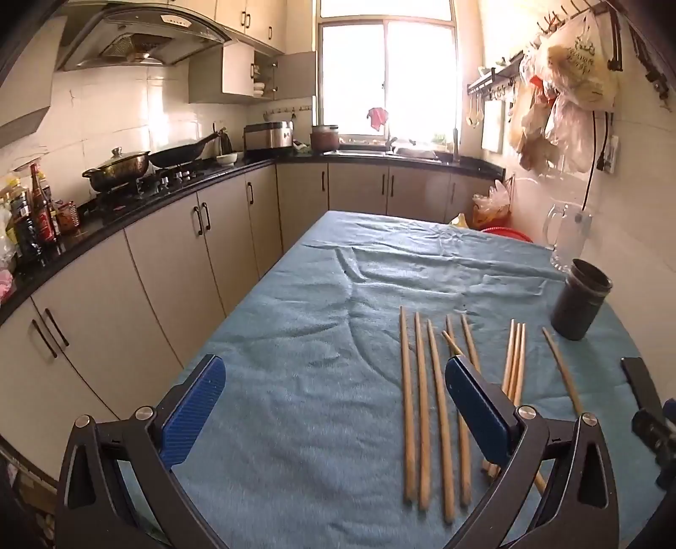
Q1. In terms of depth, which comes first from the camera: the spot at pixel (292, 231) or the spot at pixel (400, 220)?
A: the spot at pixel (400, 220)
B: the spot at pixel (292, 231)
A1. A

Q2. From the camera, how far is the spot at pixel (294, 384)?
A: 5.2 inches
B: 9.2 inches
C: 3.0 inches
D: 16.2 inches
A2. B

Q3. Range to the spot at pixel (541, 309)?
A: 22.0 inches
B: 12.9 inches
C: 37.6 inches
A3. B

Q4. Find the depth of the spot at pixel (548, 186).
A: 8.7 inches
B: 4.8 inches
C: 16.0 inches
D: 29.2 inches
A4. D

